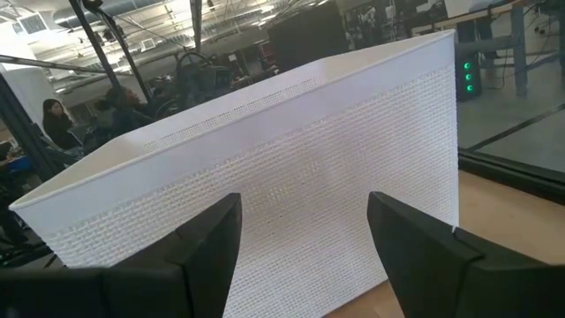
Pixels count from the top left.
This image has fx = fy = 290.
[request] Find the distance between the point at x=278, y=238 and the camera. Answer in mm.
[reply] It's roughly 229 mm from the lens.
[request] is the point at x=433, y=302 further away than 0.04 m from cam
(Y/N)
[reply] Y
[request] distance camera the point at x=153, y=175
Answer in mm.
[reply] Estimated at 182 mm.
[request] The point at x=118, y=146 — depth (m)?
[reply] Estimated at 0.411 m.
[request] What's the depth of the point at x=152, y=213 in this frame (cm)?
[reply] The depth is 18.9 cm.
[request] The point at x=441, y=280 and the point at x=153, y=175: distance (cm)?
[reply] Estimated: 16.7 cm.
